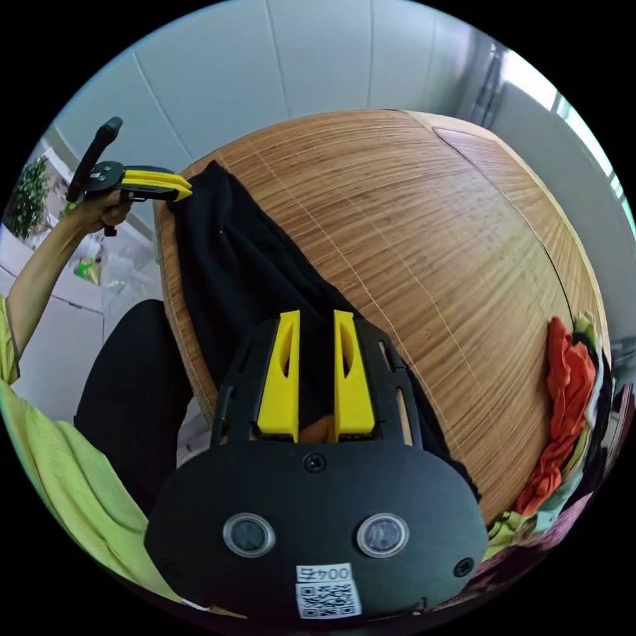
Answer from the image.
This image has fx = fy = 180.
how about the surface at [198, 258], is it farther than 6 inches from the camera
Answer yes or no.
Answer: yes
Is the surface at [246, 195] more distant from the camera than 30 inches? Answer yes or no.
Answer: no
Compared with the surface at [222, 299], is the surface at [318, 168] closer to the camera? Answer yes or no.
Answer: no
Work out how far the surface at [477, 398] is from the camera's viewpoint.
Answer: roughly 10.8 inches
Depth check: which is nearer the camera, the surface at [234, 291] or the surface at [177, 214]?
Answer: the surface at [234, 291]
